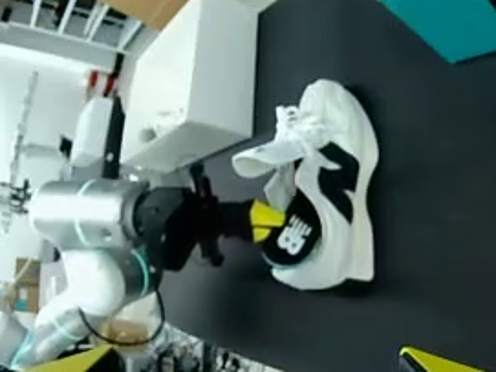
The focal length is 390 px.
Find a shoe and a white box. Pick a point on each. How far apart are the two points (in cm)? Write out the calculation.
Shoe: pixel (321, 153), depth ≈ 46.9 cm
White box: pixel (191, 92), depth ≈ 64.5 cm
Offset in the image plane ≈ 24.0 cm
Depth offset = 64.5 − 46.9 = 17.6 cm
Distance = √(offset in the image plane² + depth offset²) = √(24.0² + 17.6²) = 29.8 cm
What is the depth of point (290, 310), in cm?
58.4
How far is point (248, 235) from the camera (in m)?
0.474
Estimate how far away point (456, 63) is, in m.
0.399
